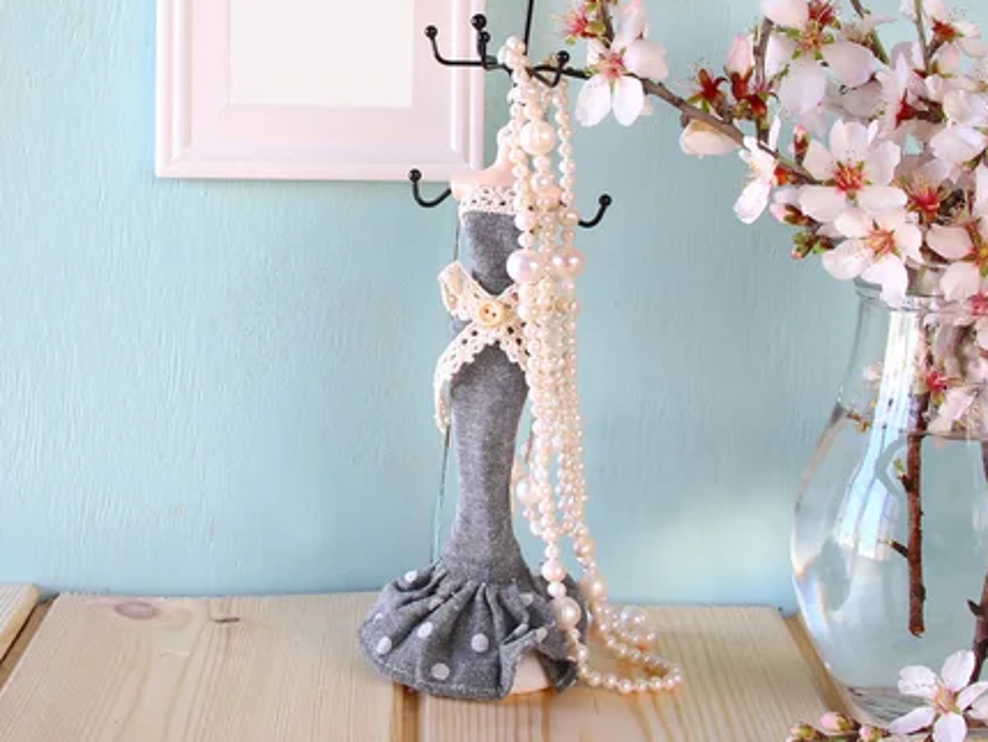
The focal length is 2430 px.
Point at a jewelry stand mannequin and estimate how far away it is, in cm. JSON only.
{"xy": [484, 406], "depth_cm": 111.3}
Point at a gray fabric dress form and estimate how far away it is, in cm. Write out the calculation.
Pixel: (480, 551)
Opposite edges: (461, 694), (498, 215)
Size in pixels = √((498 - 461)² + (694 - 215)²) = 480 px
Real size ≈ 21.9 cm
Distance = focal length · real size / size in pixels = 2430 · 21.9 / 480 = 110.9 cm
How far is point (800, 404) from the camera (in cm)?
123.2
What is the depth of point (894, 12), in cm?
120.2
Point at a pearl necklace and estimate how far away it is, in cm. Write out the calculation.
Pixel: (560, 385)
Opposite edges: (514, 40), (602, 685)
Size in pixels = √((602 - 514)² + (685 - 40)²) = 651 px
Real size ≈ 29.5 cm
Distance = focal length · real size / size in pixels = 2430 · 29.5 / 651 = 110.1 cm
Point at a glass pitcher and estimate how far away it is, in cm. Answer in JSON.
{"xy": [977, 491], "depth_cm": 104.2}
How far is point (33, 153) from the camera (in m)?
1.215
